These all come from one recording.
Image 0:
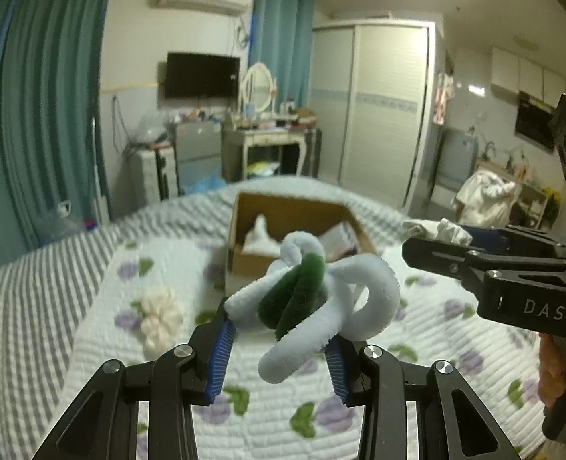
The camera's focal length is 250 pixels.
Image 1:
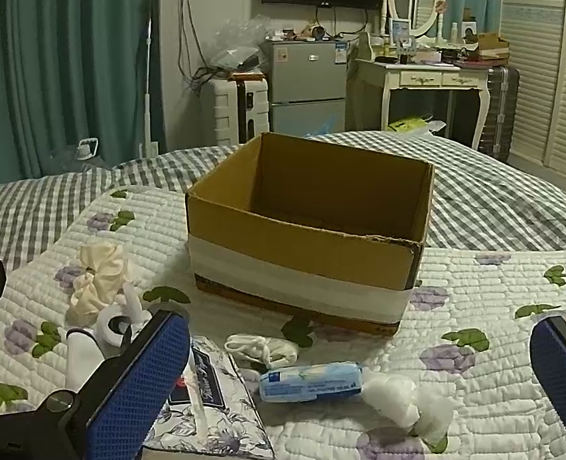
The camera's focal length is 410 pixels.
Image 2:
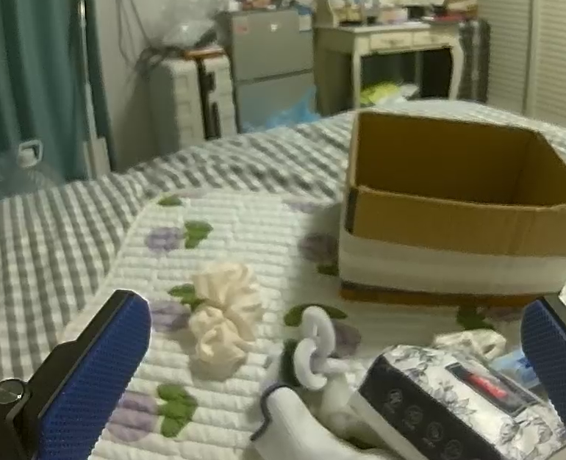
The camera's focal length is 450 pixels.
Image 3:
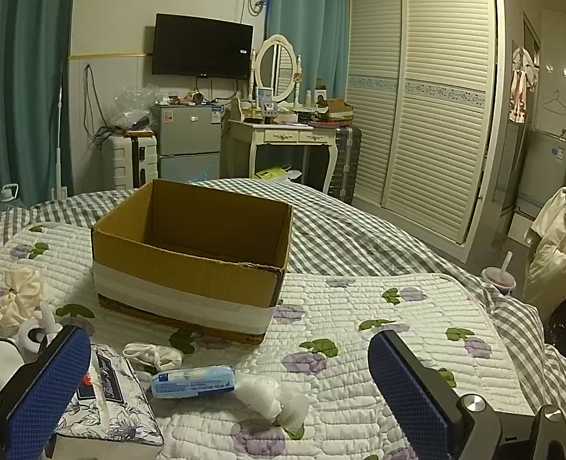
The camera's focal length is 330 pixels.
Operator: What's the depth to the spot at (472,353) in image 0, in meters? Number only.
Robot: 0.25
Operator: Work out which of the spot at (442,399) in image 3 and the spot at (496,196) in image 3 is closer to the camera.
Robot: spot at (442,399) in image 3
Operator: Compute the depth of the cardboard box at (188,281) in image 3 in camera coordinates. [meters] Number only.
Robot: 0.32
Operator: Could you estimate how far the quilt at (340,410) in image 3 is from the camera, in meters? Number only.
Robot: 0.27
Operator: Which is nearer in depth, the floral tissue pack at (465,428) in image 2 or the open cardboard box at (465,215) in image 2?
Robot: floral tissue pack
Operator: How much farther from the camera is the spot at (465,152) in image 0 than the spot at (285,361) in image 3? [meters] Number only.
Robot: 2.06
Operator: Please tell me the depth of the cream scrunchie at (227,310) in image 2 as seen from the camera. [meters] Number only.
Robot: 0.35
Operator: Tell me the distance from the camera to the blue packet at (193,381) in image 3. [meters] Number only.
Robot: 0.25
